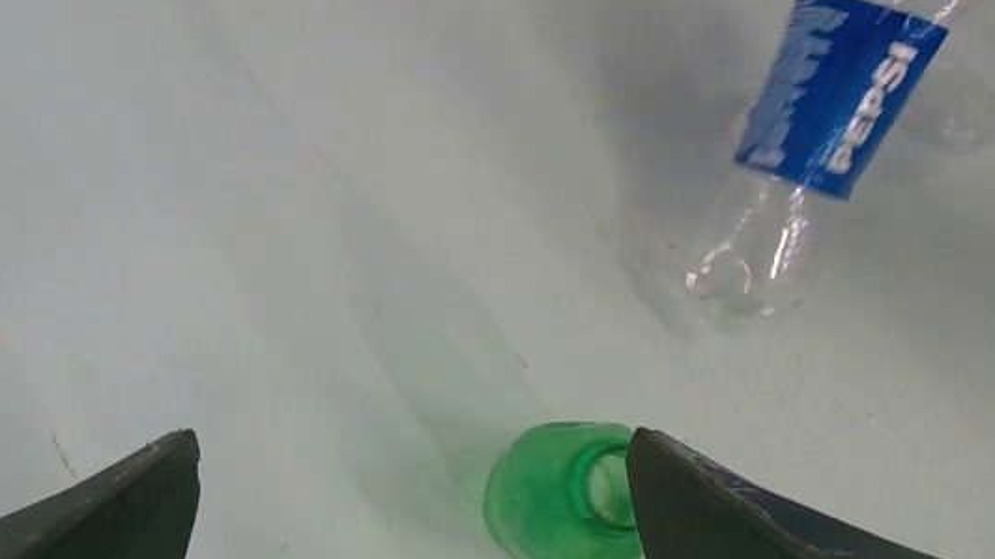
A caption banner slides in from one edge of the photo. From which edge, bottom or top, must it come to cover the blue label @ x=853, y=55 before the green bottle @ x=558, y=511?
Top
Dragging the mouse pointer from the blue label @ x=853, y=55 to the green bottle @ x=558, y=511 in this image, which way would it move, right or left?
Left
